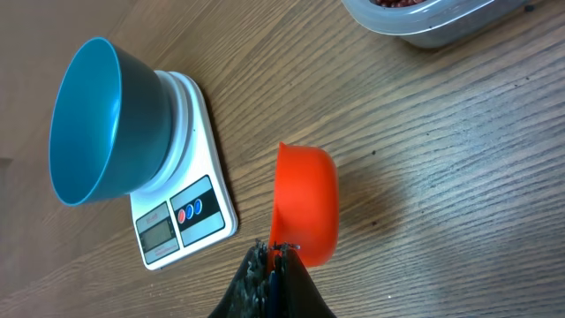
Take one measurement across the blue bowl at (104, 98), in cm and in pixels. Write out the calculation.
Real size: about 13.5 cm
Edges: (96, 199), (126, 52)
Apparent size = sqrt((126 - 96)^2 + (199 - 52)^2) = 150 px
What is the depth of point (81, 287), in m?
0.457
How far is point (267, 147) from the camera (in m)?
0.271
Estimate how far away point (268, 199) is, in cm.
26.3
